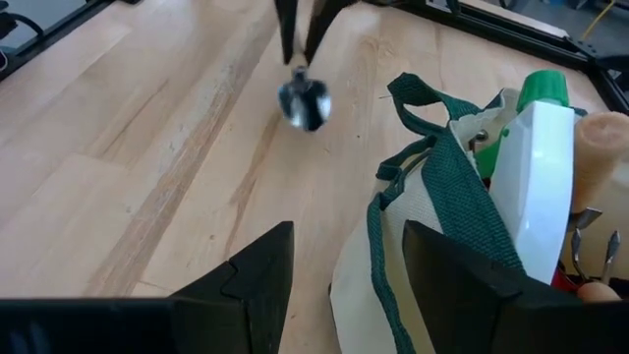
The three-part move needed to put the fingertips on the green strap at column 411, row 91 is 42 mm to the right, 39 mm up and 84 mm forward.
Aligning the claw with the bag at column 435, row 195 in the gripper's own frame takes 37 mm to the right and 5 mm up.
The along-axis distance from the fingertips to the bag at column 435, row 195 works out to 20 mm.
